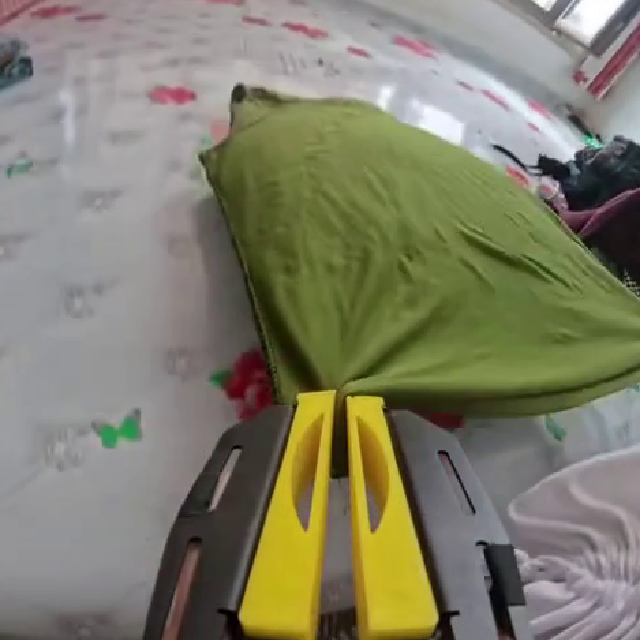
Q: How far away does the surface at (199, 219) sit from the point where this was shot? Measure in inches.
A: Roughly 17.2 in.
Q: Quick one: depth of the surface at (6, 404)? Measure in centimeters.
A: Roughly 25.2 cm.
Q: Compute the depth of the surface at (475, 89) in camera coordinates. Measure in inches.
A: Roughly 52.4 in.
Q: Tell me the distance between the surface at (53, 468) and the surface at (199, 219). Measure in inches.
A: Roughly 12.0 in.
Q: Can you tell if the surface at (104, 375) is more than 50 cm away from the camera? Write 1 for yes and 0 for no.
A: 0
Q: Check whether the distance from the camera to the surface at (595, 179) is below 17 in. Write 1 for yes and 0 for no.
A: 0
